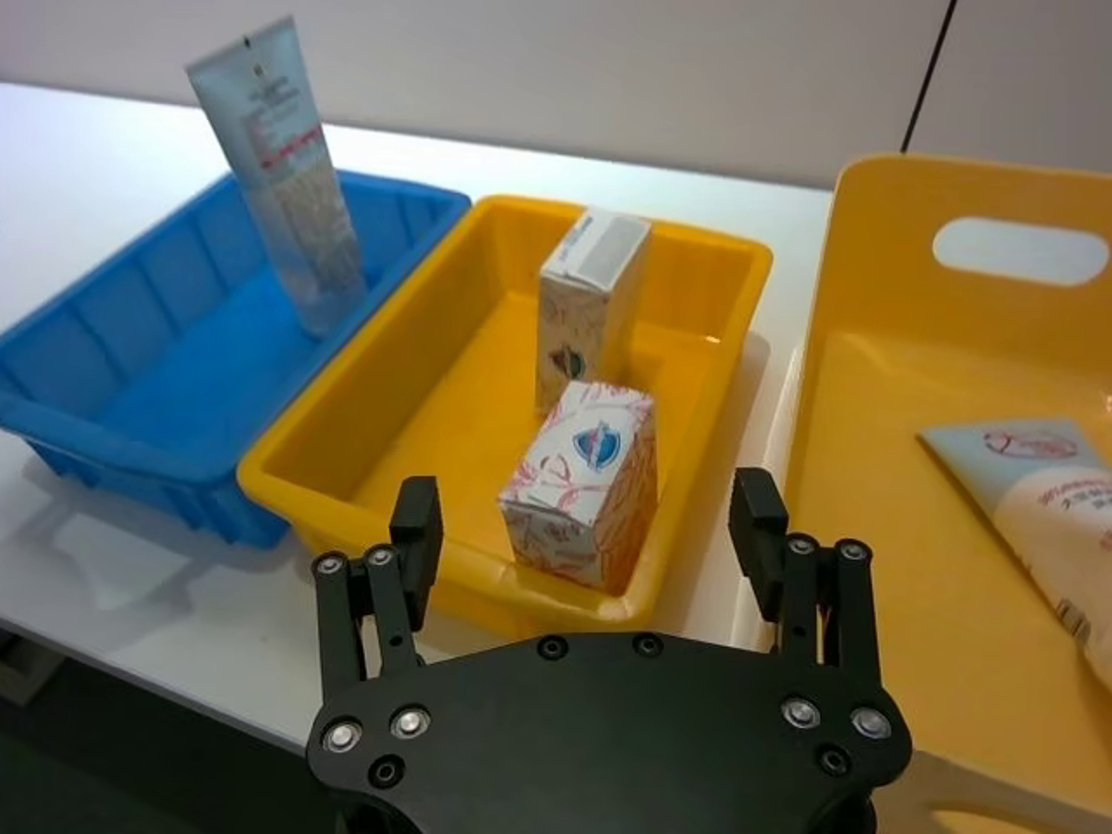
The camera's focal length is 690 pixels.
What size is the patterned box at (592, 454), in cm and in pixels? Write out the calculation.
Real span ≈ 7.0 cm
Endpoints: (553, 572), (615, 387)
Apparent span = √((615 - 553)² + (572 - 387)²) = 195 px
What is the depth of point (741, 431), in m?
0.379
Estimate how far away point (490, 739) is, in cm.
10.5
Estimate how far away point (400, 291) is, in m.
0.361
